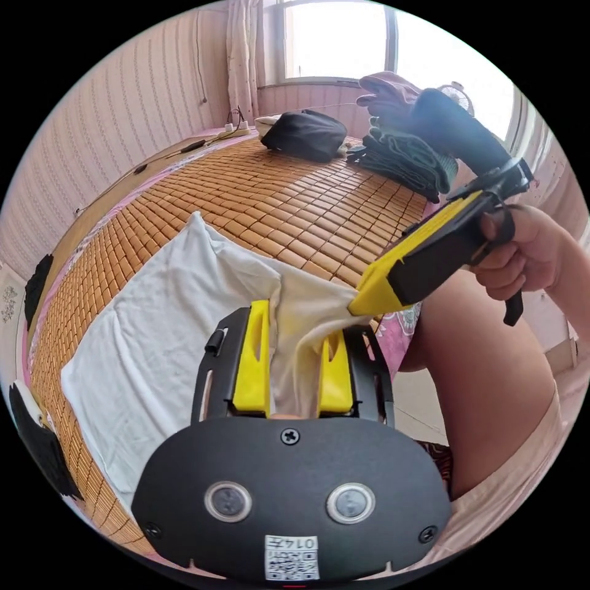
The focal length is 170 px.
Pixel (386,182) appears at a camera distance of 37.0 centimeters.
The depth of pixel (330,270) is 22.2 centimeters.
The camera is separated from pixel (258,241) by 24.7 centimeters.
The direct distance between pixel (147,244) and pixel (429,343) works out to 53.5 centimeters.
